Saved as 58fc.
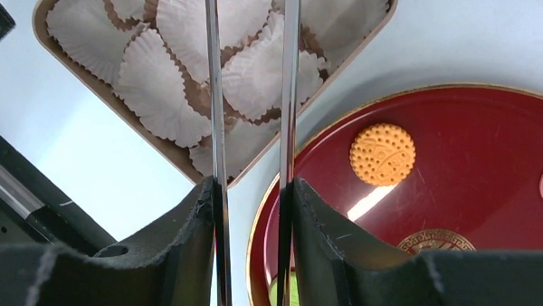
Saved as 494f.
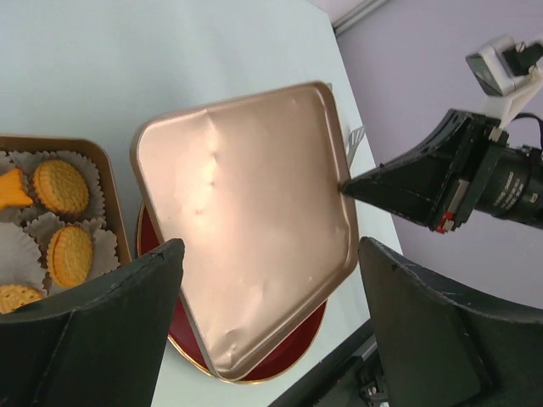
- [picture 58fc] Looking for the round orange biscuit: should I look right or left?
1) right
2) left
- 1
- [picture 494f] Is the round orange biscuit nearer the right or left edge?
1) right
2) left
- 2
